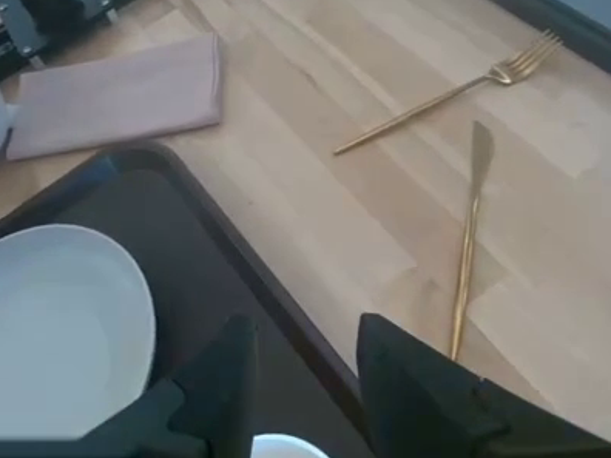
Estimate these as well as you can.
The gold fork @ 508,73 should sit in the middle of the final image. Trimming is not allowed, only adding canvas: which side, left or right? right
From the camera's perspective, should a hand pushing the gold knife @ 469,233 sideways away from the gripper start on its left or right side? left
